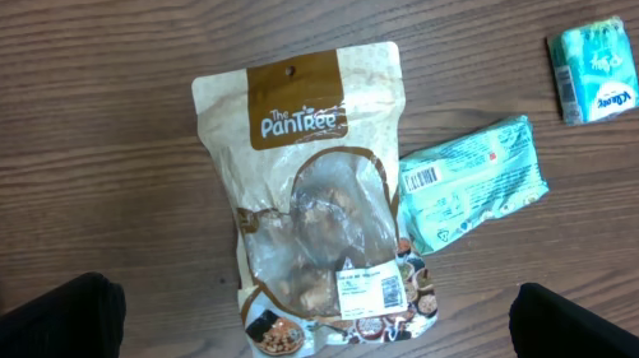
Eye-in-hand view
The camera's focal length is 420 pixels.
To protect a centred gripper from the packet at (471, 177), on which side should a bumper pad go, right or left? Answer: right
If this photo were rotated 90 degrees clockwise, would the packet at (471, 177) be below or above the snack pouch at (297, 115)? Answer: below
